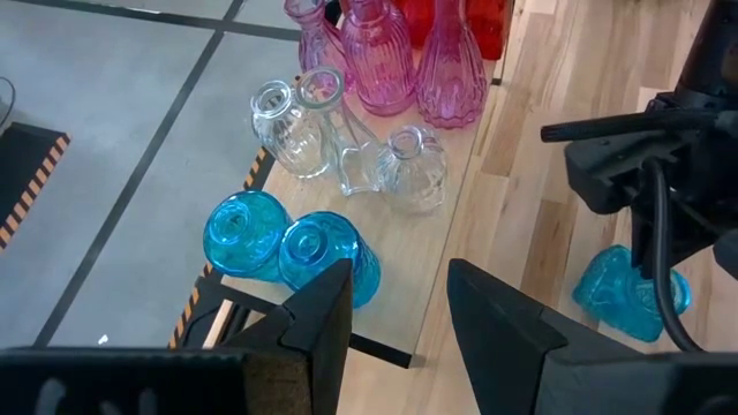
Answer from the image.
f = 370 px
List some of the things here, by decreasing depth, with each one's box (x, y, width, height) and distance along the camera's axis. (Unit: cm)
clear glass vase: [295, 67, 86, 129], 35.2 cm
pink glass vase: [284, 0, 71, 91], 34.1 cm
pink glass vase: [417, 0, 71, 128], 33.8 cm
blue glass vase: [573, 246, 118, 96], 33.8 cm
wooden board: [223, 97, 256, 257], 33.6 cm
clear glass vase: [250, 81, 83, 98], 31.5 cm
pink glass vase: [341, 0, 75, 116], 31.2 cm
clear glass vase: [378, 126, 68, 87], 30.2 cm
blue glass vase: [203, 191, 89, 91], 27.5 cm
blue glass vase: [279, 212, 102, 97], 24.7 cm

